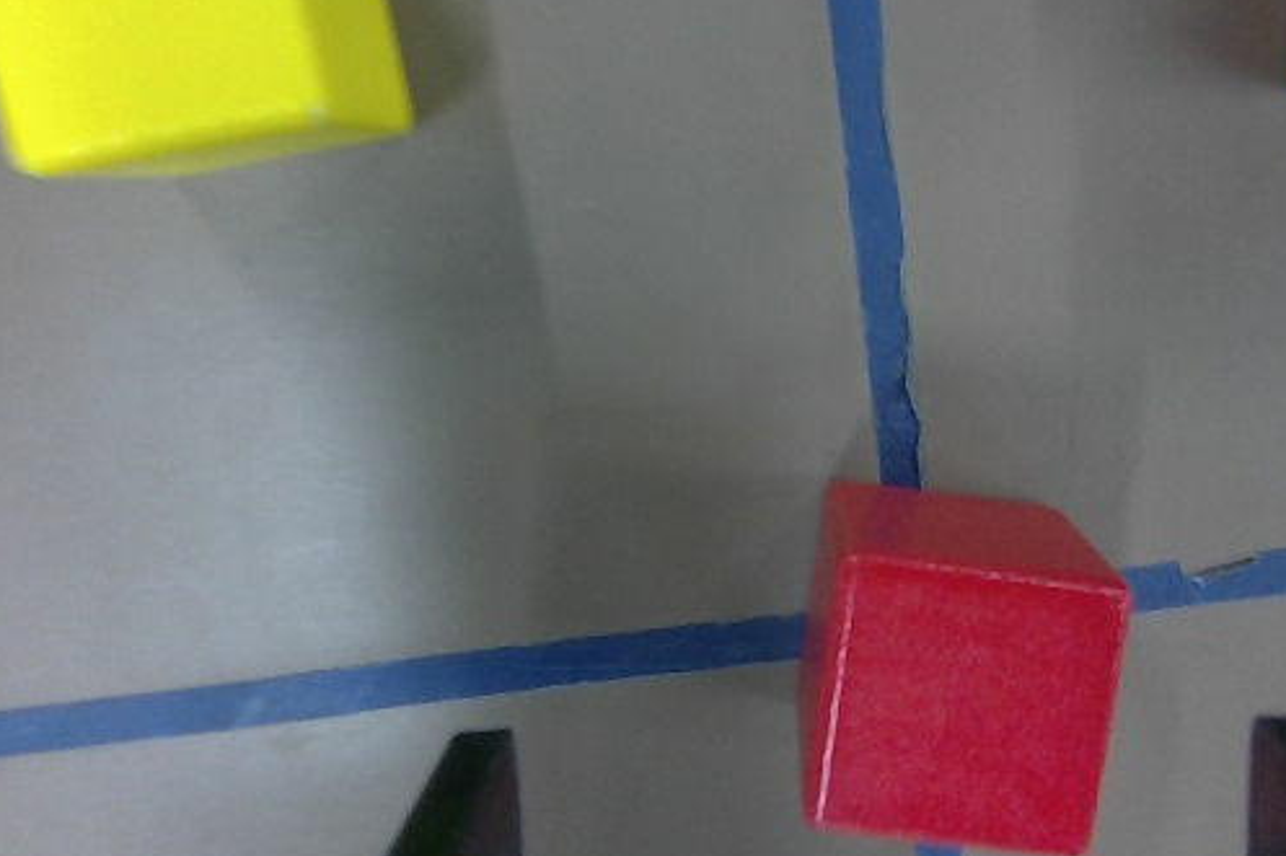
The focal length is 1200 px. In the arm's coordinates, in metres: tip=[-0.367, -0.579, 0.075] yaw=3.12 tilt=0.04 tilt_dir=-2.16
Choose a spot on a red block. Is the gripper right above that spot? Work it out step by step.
Red block: at (966, 614)
Where the gripper would land: (853, 653)
Offset right in the picture ≈ 0.019 m
Offset up in the picture ≈ 0.005 m
Picture right, in the arm's axes = (cos(yaw), sin(yaw)) = (cos(3.12), sin(3.12)) = (-1.000, 0.022)
Picture up, in the arm's axes = (-sin(yaw), cos(yaw)) = (-0.022, -1.000)
Move = offset right × picture right + offset up × picture up = 0.019 × (-1.000, 0.022) + 0.005 × (-0.022, -1.000) = (-0.019, -0.005) m
Goal = tip + move = (-0.367, -0.579) + (-0.019, -0.005) = (-0.386, -0.584) m
Length of the move = √((-0.019)² + (-0.005)²) = 0.01965 m
Lined up (within 0.02 m)? 0.01965 < 0.02, so yes
